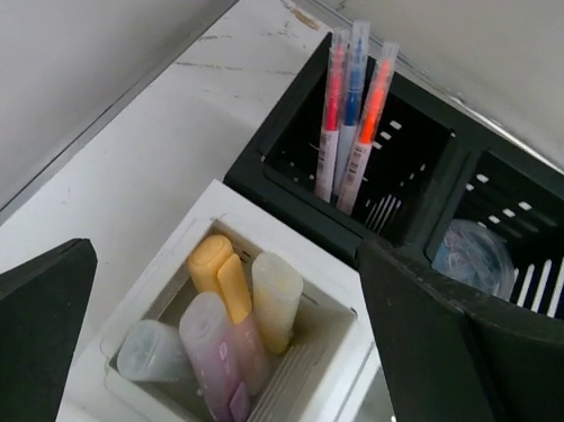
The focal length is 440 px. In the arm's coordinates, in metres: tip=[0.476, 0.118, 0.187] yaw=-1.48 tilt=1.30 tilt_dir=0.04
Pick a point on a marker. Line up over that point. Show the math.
Marker: at (376, 100)
Spot straight below the gripper: (213, 278)
Offset right in the image ≈ 0.082 m
Offset up in the image ≈ 0.093 m
Image right, in the arm's axes = (cos(yaw), sin(yaw)) = (cos(-1.48), sin(-1.48)) = (0.091, -0.996)
Image up, in the arm's axes = (-sin(yaw), cos(yaw)) = (0.996, 0.091)
Move = offset right × image right + offset up × image up = 0.082 × (0.091, -0.996) + 0.093 × (0.996, 0.091) = (0.100, -0.073) m
Target = tip + move = (0.476, 0.118) + (0.100, -0.073) = (0.576, 0.045) m
Distance to move = √(0.100² + (-0.073)²) = 0.124 m
Lined up to begin with (within 0.02 m)? 0.124 ≥ 0.02, so no
